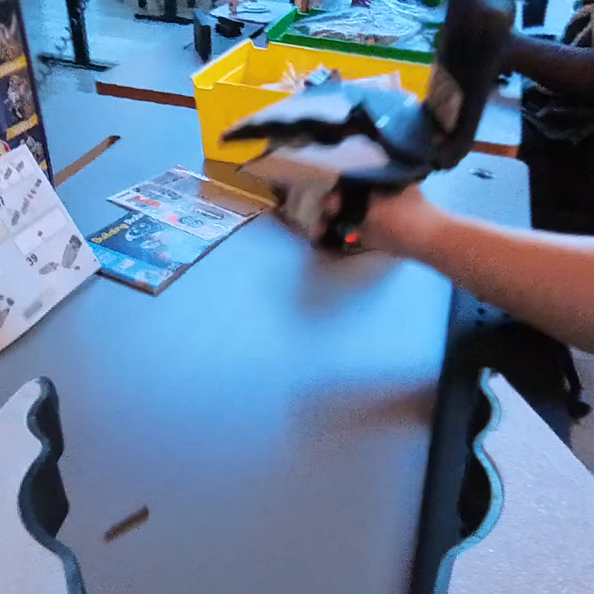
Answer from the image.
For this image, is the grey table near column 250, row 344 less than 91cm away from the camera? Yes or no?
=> Yes.
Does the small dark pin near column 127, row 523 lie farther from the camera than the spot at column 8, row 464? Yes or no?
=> Yes.
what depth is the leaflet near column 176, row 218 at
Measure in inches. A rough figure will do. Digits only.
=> 28
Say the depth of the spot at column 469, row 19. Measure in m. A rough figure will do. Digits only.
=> 0.40
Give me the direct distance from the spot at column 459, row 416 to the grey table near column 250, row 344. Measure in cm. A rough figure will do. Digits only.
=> 19
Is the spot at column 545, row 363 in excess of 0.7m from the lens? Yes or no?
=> No.
